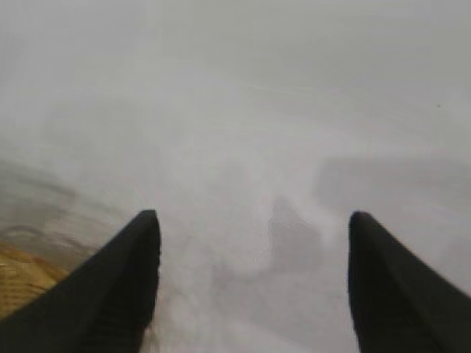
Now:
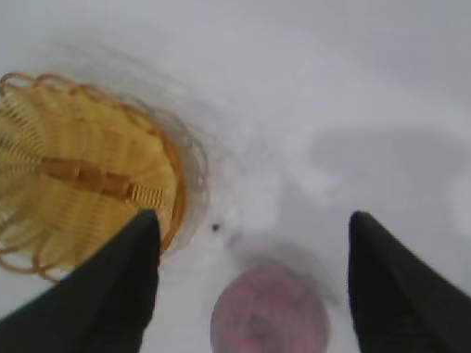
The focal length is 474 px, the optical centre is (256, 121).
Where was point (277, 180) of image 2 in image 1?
[235, 316]
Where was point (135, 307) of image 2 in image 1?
on the gripper
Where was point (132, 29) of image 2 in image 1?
[57, 158]
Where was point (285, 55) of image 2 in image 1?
[224, 162]
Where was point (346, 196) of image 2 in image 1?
[317, 327]
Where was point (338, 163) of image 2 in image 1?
[302, 285]
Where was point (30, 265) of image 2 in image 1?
out of view
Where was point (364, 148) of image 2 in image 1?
[329, 262]
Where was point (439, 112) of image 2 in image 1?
[405, 206]
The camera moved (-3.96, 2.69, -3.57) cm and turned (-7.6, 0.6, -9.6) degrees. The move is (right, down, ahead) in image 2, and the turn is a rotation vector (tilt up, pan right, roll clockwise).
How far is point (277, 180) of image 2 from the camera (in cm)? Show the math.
Same point in image 1: (235, 316)
Lens distortion: small
Corrected for the turn = (235, 316) rotated by (7.6, -0.6, 9.6) degrees = (205, 240)
Disparity in x = 205 - 277 = -72 px
Pixels from centre = 205 - 256 = -51 px
Depth = (focal length × move right - pixels from centre × move ahead) / disparity = (474 × (-3.96) - (-51) × (-3.57)) / (-72) = (-1877.04 - 182.07) / (-72) = -2059.11 / (-72) = 28.6 cm
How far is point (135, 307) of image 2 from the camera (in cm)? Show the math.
Same point in image 1: it moves with the camera, so can't triangulate
Estimated depth ≈ 10.0 cm
